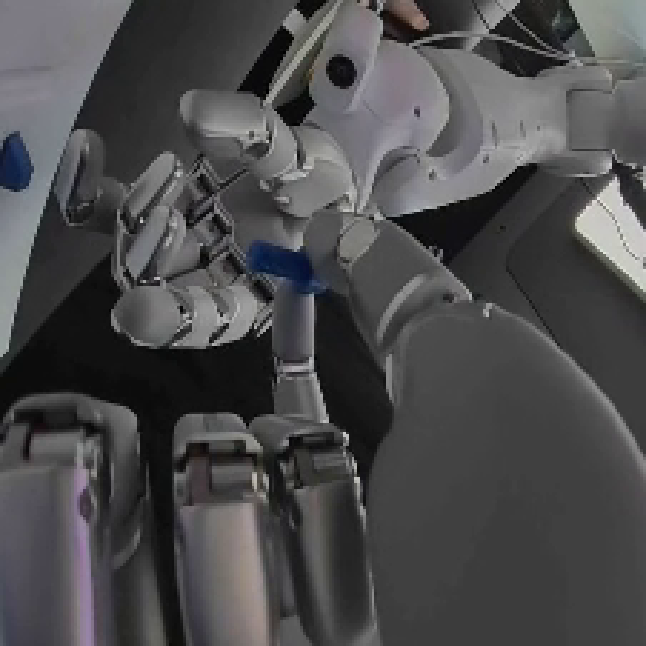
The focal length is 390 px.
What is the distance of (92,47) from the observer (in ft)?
0.60

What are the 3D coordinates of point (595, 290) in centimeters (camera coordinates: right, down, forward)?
(154.9, -18.9, 183.7)

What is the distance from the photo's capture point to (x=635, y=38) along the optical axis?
2.14m

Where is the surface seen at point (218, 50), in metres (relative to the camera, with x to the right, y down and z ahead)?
(-0.123, -0.247, 0.395)

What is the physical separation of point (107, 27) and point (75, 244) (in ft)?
0.74

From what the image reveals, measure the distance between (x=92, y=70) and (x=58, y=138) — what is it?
0.130 feet

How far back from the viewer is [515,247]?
8.015 feet

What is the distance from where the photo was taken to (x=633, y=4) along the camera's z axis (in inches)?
78.64

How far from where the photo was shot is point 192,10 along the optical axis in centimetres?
27.5

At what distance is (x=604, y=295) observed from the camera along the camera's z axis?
5.834 ft

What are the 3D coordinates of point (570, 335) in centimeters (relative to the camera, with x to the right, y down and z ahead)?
(138.1, 3.1, 186.1)

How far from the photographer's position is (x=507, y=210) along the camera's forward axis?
8.641 feet

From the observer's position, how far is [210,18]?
0.32 m

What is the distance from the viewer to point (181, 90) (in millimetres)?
379

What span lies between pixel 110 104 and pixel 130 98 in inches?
1.19

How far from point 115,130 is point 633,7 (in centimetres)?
358.3
